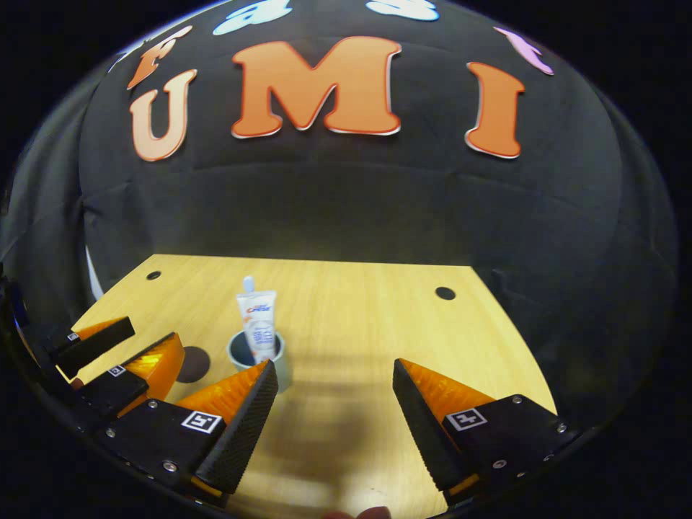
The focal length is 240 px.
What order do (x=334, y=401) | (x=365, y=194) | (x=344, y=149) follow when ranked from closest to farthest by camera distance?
(x=334, y=401), (x=344, y=149), (x=365, y=194)

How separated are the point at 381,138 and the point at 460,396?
0.490 metres

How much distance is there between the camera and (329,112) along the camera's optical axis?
37.9 centimetres

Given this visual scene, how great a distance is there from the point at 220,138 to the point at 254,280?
41.3cm

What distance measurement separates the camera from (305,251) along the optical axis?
0.631 metres

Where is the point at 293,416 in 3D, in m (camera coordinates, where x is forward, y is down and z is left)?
(0.241, 0.243, 0.067)

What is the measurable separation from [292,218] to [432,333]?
17.37 inches

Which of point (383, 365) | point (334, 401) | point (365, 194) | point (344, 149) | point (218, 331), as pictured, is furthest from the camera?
point (365, 194)

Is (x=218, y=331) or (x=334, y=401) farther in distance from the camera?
(x=218, y=331)

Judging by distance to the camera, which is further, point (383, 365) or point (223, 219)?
point (223, 219)

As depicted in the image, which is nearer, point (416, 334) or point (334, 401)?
point (334, 401)

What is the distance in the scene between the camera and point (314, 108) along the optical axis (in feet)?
1.223

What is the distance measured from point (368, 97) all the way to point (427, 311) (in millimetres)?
518

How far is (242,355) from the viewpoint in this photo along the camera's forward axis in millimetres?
275

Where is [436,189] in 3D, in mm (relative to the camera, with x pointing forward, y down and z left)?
(486, -185, -212)

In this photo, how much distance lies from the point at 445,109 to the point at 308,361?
612 mm

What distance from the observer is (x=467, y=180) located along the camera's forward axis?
460mm

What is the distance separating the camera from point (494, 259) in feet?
1.986

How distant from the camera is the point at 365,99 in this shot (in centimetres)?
35.4

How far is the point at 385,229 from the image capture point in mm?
572

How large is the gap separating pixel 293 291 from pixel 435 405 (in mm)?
466

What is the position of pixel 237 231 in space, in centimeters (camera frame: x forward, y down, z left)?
(59.2, -9.3, 30.2)

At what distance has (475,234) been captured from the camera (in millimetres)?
557
